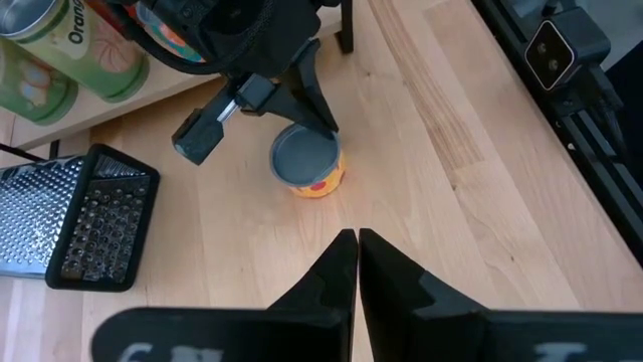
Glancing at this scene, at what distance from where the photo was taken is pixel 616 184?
24.6cm

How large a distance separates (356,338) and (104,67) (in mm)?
337

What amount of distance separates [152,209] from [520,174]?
0.357 m

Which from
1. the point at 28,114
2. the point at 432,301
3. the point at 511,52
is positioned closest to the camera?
the point at 432,301

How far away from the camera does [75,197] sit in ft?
0.896

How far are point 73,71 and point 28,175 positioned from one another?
4.40 inches

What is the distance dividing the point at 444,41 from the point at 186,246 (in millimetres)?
331

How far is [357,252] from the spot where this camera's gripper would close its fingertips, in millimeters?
23

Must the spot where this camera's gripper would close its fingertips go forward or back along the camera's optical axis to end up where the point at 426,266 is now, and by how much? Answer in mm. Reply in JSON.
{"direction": "forward", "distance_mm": 151}

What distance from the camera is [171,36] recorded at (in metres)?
0.288

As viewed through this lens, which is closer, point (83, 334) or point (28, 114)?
point (83, 334)

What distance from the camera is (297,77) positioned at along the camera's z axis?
24.8 centimetres

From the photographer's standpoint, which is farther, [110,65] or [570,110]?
[110,65]

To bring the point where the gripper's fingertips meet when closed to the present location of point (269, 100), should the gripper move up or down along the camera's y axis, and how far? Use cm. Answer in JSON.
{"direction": "up", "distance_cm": 7.9}

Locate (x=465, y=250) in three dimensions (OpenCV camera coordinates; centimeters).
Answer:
(11.2, 5.3, 25.7)

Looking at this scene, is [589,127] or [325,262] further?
[589,127]

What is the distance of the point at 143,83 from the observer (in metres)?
0.344

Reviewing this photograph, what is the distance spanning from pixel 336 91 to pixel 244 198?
0.145m

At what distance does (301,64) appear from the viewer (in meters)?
0.240

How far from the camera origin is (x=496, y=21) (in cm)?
31.9

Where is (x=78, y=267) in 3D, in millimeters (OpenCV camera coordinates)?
(-206, 70, 270)

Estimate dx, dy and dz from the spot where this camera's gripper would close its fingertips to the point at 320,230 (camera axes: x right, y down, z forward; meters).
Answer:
(-0.013, 0.022, 0.183)

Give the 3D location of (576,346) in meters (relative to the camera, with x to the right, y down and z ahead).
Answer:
(0.028, 0.018, 0.036)

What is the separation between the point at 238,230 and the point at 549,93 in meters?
0.300

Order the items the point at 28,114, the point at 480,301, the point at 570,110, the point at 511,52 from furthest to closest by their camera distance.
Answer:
1. the point at 28,114
2. the point at 511,52
3. the point at 570,110
4. the point at 480,301

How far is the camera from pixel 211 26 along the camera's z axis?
18.6 centimetres

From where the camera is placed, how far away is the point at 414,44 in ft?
1.103
